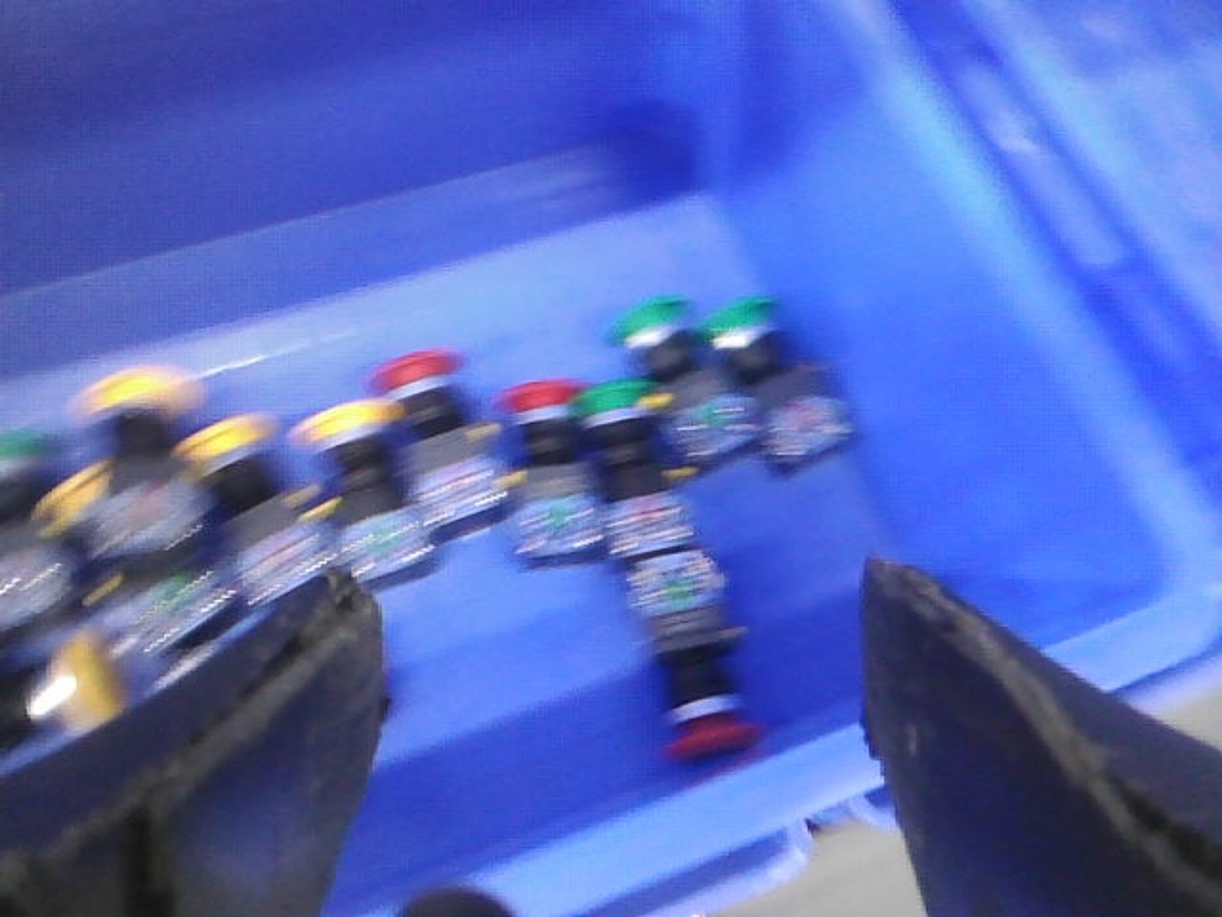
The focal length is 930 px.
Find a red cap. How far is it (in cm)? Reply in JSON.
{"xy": [422, 363], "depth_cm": 40.2}
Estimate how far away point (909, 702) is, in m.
0.098
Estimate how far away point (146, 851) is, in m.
0.068
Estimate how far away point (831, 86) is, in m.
0.344
